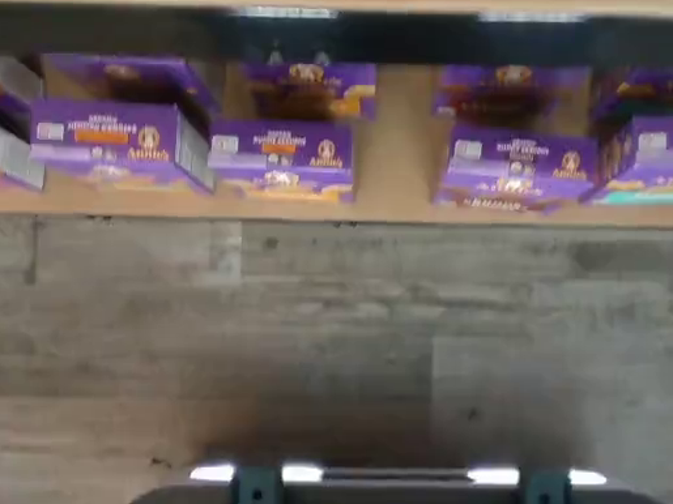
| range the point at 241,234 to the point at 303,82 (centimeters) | 26.3 |
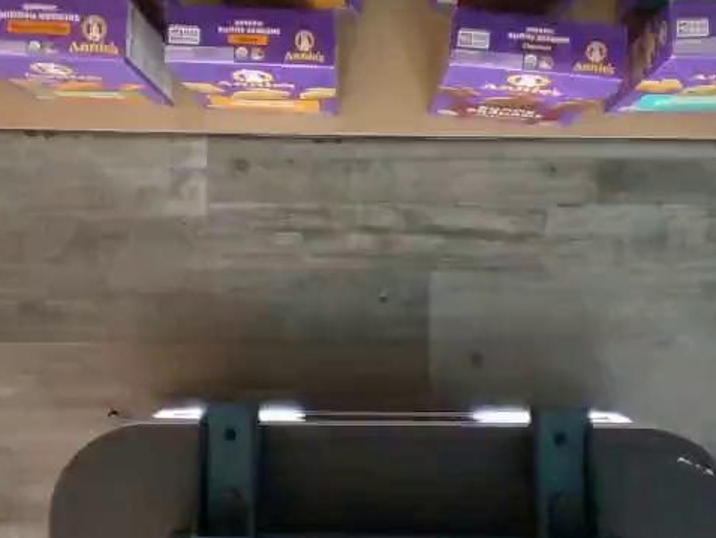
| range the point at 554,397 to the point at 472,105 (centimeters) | 33.9 |
